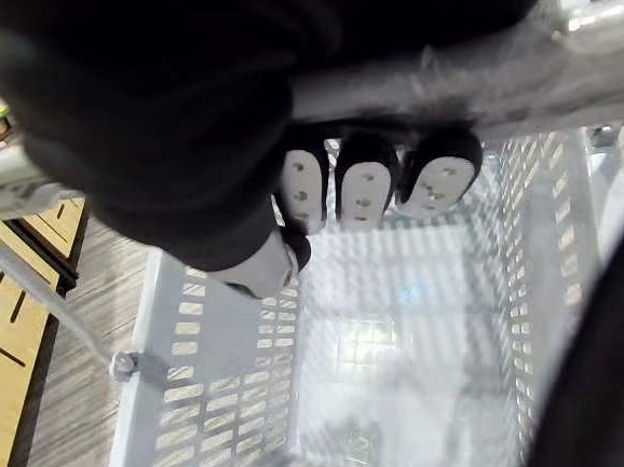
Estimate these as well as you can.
**Question:** Please tell me the depth of the point at x=460, y=298 as seen from the camera. Roughly is fine.
**Answer:** 317 millimeters

**Question:** Please tell me the depth of the point at x=388, y=91 as seen from the camera. Roughly is fine.
**Answer:** 70 millimeters

**Question:** Please tell me the depth of the point at x=606, y=96 as seen from the camera. Roughly is fine.
**Answer:** 65 millimeters

